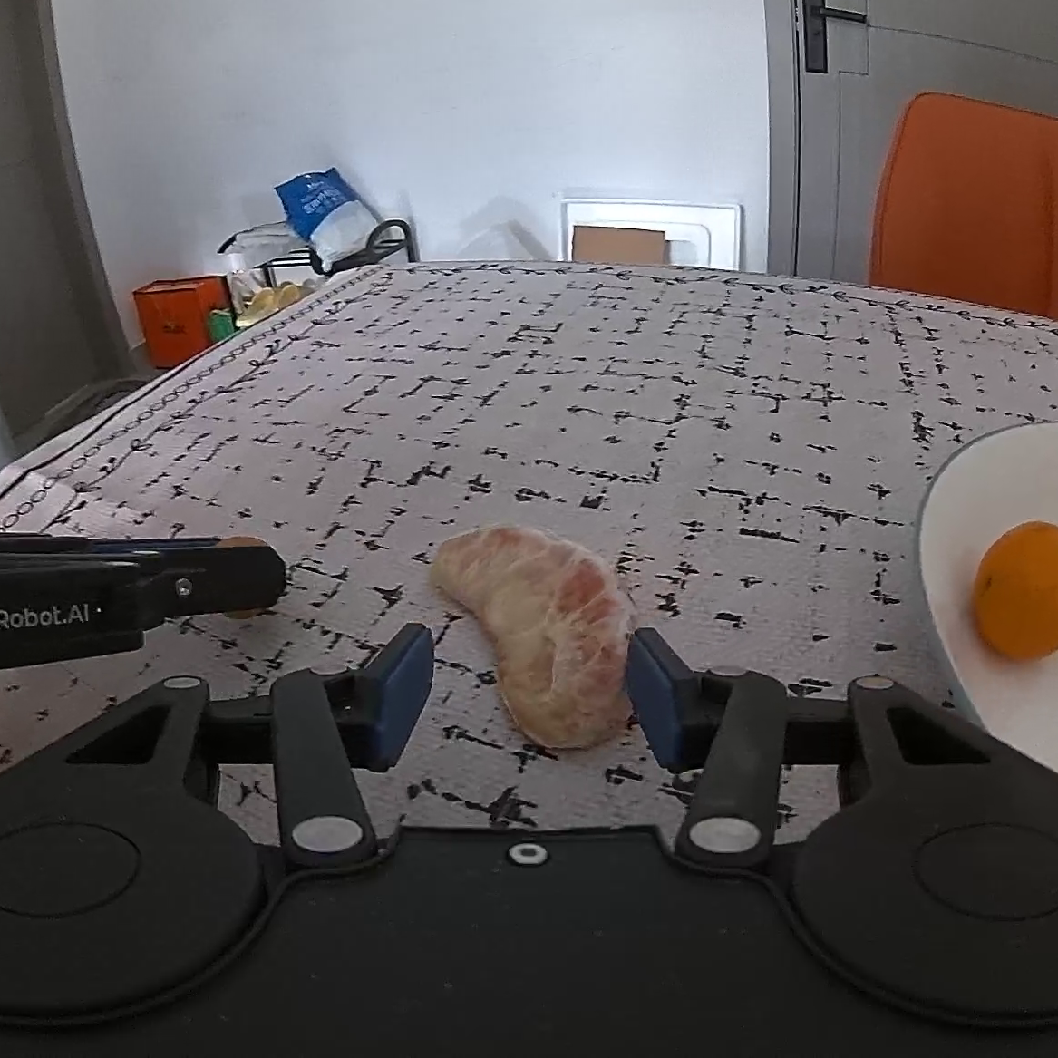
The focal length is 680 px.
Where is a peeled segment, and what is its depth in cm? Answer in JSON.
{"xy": [551, 606], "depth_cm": 18.5}
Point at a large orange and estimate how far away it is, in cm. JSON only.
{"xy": [1030, 577], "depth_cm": 14.4}
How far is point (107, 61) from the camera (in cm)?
183.7
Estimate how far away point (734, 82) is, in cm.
134.6
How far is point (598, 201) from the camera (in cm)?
163.9
